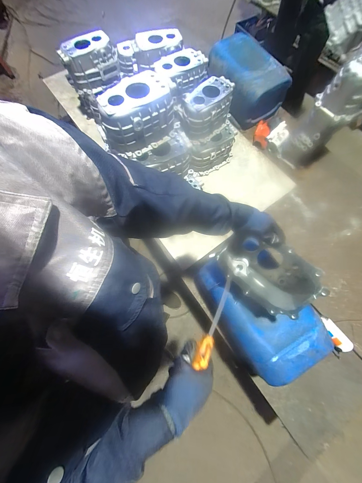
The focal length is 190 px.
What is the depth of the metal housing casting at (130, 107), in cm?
67.6
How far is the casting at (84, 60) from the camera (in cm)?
98.1
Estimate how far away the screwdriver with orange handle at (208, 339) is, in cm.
39.2
